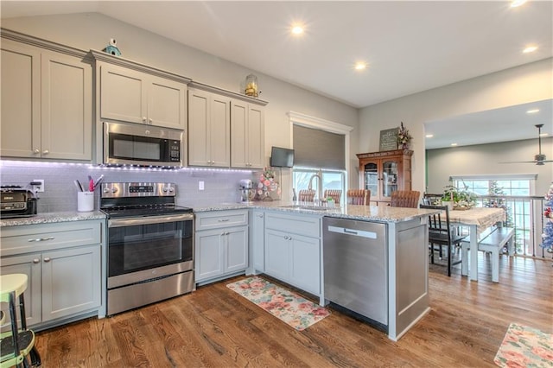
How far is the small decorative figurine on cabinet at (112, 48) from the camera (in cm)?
255.5
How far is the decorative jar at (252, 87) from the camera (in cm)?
378.6
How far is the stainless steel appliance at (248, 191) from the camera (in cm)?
375.2
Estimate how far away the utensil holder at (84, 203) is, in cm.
246.9
